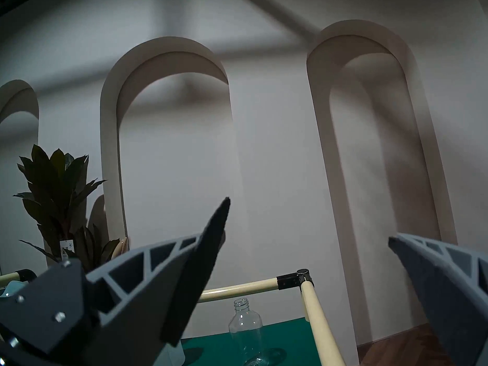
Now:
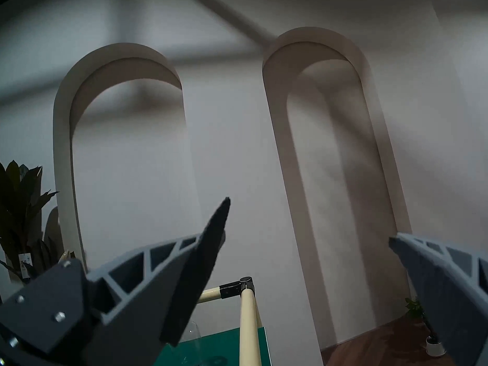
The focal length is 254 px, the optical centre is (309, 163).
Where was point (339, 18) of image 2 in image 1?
[383, 11]
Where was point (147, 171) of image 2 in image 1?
[193, 162]
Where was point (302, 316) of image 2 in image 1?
[340, 311]
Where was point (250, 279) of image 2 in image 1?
[307, 271]
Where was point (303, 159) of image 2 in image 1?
[344, 153]
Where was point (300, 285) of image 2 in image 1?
[340, 280]
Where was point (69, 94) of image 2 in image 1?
[116, 86]
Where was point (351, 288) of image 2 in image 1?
[389, 286]
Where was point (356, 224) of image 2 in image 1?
[397, 222]
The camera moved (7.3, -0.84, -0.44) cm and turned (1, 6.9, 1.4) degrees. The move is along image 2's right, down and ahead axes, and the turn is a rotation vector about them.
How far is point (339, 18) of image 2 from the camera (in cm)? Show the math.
Same point in image 1: (383, 11)
Lens distortion: too large to triangulate
Depth ≈ 184.2 cm
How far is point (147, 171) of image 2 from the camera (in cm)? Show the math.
Same point in image 1: (193, 162)
Lens distortion: too large to triangulate
Depth ≈ 150.0 cm
